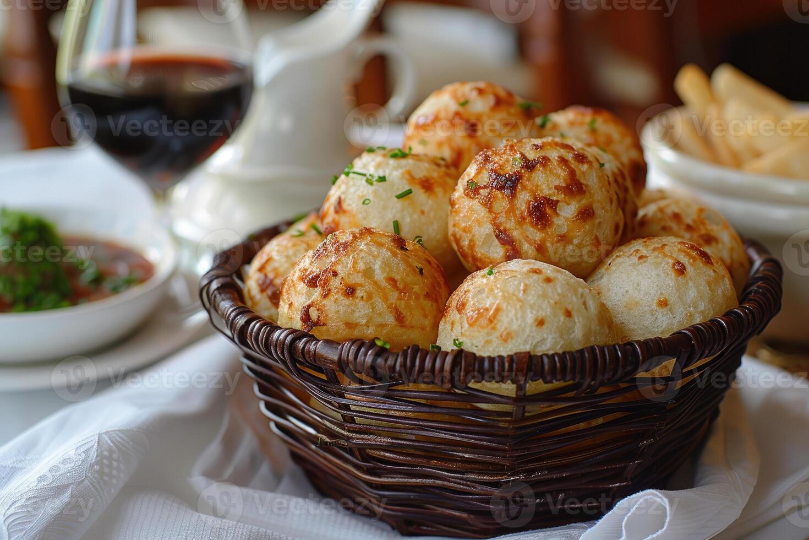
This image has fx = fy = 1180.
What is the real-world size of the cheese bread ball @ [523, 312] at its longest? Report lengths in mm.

About 53 mm

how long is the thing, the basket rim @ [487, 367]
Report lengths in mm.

About 172 mm

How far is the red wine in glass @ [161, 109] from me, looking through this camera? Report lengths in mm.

About 557 mm

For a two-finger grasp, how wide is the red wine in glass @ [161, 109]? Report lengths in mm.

About 82 mm

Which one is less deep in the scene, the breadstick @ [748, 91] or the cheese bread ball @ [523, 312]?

The cheese bread ball

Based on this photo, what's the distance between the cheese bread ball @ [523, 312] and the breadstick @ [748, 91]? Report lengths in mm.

About 237 mm

